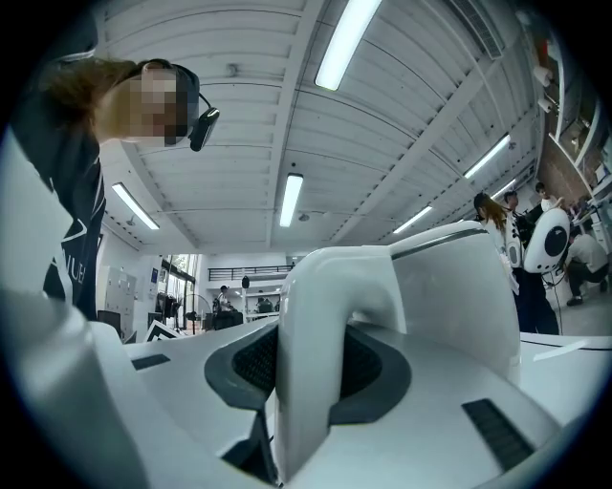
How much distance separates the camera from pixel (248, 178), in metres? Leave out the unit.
1.98
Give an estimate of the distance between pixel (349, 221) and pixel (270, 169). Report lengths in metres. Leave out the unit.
2.29
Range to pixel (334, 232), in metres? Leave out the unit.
4.04
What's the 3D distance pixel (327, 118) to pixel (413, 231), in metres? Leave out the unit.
4.38
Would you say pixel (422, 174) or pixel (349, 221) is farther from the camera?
pixel (349, 221)
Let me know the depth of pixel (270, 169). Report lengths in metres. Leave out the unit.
1.84
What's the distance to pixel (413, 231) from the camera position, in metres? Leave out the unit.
4.12
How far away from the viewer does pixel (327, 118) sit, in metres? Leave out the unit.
1.36
